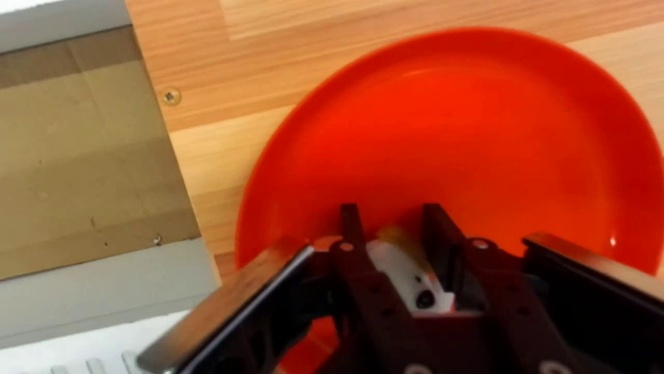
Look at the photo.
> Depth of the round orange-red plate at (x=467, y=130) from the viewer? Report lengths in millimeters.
167
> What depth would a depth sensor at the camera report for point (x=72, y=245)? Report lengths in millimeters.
283
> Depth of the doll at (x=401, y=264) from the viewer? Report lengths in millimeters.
159
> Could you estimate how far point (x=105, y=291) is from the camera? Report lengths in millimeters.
240
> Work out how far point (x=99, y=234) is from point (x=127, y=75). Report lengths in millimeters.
119
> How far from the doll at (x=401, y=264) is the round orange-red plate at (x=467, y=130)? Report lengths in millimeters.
66
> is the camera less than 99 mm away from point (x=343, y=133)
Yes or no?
No.
